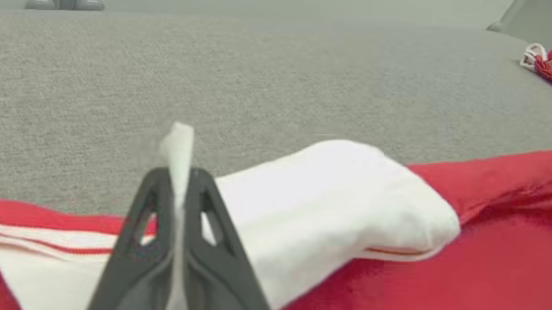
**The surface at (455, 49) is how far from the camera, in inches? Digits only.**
21.4

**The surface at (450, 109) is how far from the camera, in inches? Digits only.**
16.1

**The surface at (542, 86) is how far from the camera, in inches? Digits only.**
21.3

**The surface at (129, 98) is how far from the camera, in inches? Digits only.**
10.5

